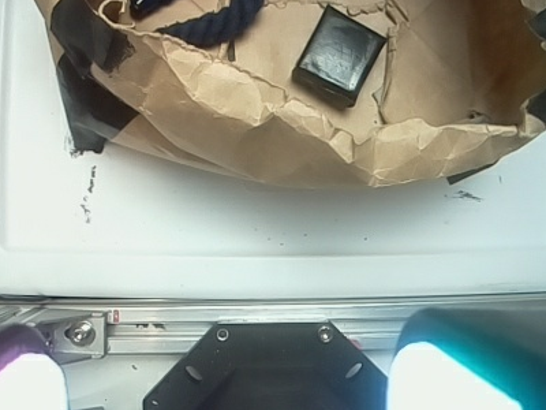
The distance from the camera to the point at column 90, row 387 is 27 cm.
The distance from the camera to the point at column 302, row 58 is 27 cm.
The distance from the camera to the point at column 131, row 73 is 17 cm.
The distance from the camera to the point at column 115, row 358 is 27 cm.
